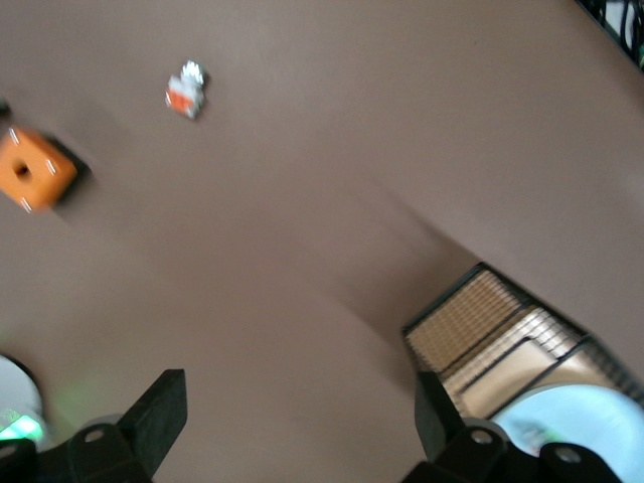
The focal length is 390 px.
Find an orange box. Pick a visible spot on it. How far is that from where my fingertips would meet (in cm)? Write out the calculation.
Where the fingertips would meet: pixel (300, 393), depth: about 16.4 cm
Orange box: pixel (35, 174), depth: about 50.1 cm
Ahead = object depth - fingertip depth = 50.1 - 16.4 = 33.7 cm
Right of the fingertips: about -36.5 cm
Down from the fingertips: about -15.5 cm
Distance = sqrt(ahead^2 + right^2 + down^2) = sqrt(33.7^2 + (-36.5)^2 + (-15.5)^2) = 52.0 cm
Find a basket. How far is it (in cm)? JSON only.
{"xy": [473, 322], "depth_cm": 46.6}
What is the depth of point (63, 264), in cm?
59.1
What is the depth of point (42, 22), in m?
0.52
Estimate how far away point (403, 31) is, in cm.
50.3
